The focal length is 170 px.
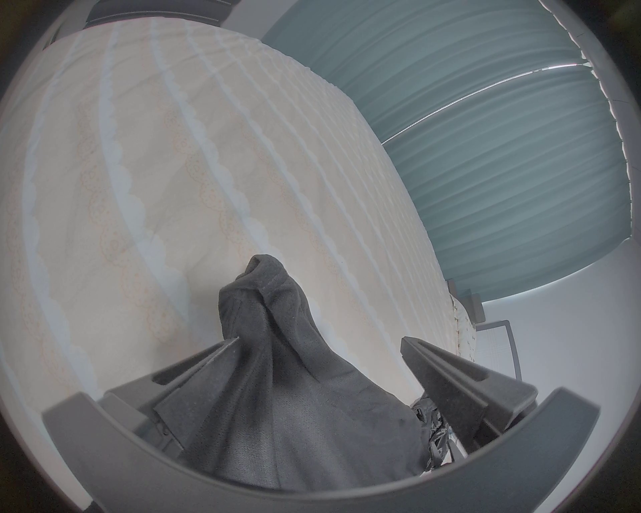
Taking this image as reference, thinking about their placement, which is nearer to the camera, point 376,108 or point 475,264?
point 376,108

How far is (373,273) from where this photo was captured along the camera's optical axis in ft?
0.873

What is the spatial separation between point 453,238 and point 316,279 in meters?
1.499

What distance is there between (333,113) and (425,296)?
618 mm

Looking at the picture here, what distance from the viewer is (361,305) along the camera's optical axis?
0.709 feet

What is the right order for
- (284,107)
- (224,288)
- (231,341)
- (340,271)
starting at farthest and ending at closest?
(284,107)
(340,271)
(224,288)
(231,341)

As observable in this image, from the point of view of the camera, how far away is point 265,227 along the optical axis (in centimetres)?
14.7

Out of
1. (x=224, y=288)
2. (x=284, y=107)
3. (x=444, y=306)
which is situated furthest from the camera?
(x=444, y=306)

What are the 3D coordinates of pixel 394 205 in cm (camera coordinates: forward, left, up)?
(50.9, -23.6, 16.2)

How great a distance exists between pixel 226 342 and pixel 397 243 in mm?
416

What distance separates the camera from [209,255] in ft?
0.348

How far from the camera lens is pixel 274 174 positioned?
171 mm

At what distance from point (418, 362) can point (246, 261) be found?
12.7 centimetres

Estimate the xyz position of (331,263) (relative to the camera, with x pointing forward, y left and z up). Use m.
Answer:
(0.197, -0.013, -0.008)

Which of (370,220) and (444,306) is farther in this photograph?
(444,306)

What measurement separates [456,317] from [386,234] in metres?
1.086

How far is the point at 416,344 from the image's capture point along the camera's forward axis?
75mm

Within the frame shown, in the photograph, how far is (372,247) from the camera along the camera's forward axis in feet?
0.948

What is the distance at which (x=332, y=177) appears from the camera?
0.857 feet

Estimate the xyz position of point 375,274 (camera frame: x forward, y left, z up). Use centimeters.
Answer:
(27.1, -9.0, -2.8)

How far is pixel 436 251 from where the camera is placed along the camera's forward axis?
131.8 cm

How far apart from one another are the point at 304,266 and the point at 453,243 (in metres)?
1.532

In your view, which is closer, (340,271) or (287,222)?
(287,222)
